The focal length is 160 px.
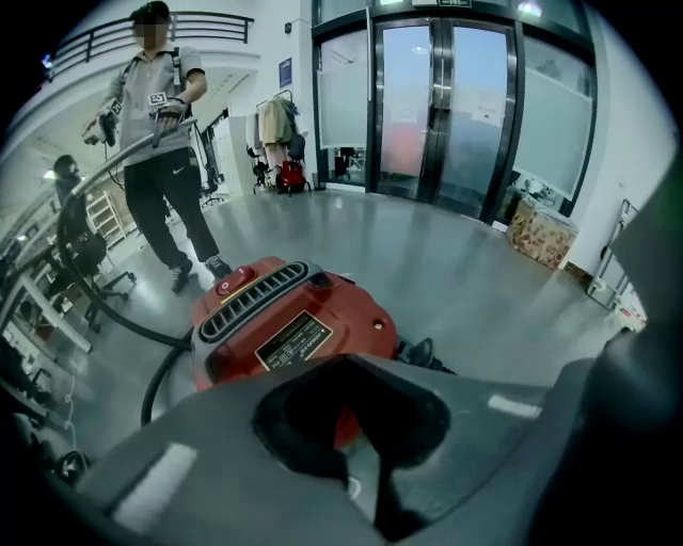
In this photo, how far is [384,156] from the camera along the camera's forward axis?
170.8 cm

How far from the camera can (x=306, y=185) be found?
89.42 inches

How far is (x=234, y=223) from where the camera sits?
1527 mm

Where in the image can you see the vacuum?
(287, 321)

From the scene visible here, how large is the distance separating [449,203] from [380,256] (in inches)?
53.49

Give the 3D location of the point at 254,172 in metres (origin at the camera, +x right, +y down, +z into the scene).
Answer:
(-1.511, -1.735, 2.266)

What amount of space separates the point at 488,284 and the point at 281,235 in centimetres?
151.2

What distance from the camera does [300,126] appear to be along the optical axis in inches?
60.56

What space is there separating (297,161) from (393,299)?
2288 millimetres

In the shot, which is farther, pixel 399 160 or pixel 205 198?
pixel 205 198

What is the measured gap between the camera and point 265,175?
2.189 meters

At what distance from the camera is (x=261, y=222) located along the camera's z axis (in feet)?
4.830

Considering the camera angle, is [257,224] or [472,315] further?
[257,224]

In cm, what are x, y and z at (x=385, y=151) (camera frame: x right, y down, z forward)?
(52.6, -150.6, 166.7)

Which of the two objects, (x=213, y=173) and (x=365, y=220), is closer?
(x=365, y=220)

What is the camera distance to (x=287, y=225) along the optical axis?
137.4 centimetres

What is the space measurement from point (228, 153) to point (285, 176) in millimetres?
1708

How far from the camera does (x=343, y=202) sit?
5.885 ft
